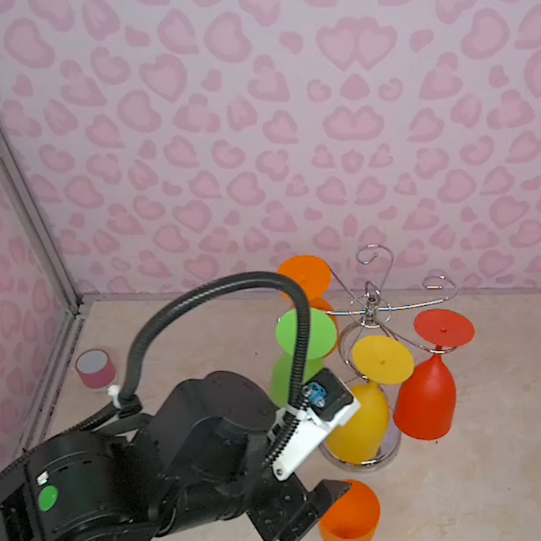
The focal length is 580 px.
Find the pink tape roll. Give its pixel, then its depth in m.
(96, 370), 1.043 m
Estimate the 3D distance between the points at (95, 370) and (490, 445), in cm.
70.9
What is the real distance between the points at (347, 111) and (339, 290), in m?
0.357
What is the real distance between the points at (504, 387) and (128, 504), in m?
0.844
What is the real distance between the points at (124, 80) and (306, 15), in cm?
30.3
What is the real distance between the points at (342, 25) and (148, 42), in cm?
29.4
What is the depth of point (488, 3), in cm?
84.6
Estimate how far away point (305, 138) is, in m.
1.001
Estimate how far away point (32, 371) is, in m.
1.135
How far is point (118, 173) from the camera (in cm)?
104.5
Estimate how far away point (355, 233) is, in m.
1.159
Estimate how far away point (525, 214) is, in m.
1.117
